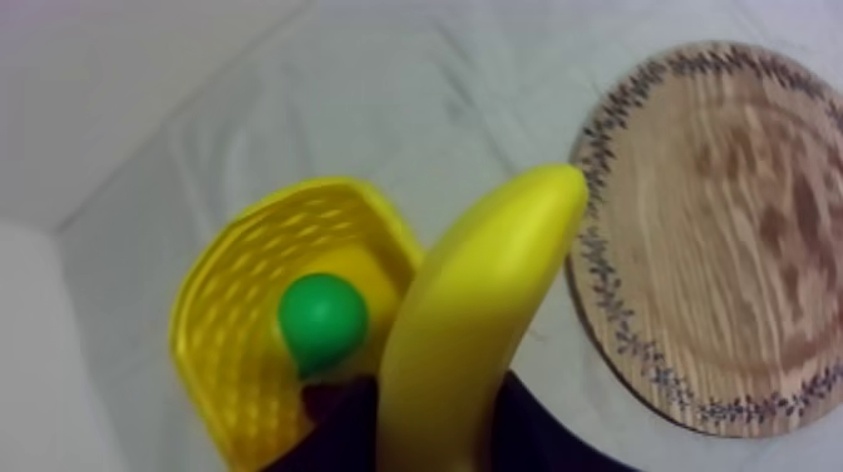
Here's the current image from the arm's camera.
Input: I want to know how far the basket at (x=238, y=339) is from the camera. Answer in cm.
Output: Roughly 33.4 cm
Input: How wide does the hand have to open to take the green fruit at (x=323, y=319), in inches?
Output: Roughly 2.5 in
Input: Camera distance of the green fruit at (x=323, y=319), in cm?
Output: Roughly 32.7 cm
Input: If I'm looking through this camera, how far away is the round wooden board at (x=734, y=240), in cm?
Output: Roughly 31.9 cm
